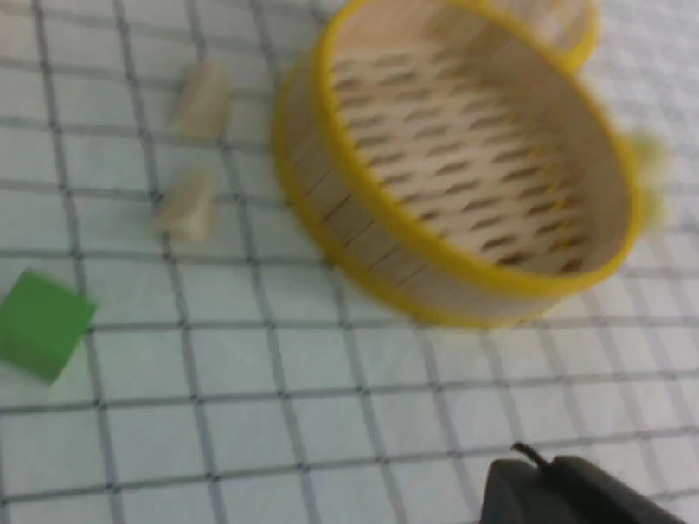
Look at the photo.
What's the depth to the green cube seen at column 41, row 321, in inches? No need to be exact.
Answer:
13 in
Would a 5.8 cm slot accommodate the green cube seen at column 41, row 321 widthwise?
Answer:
yep
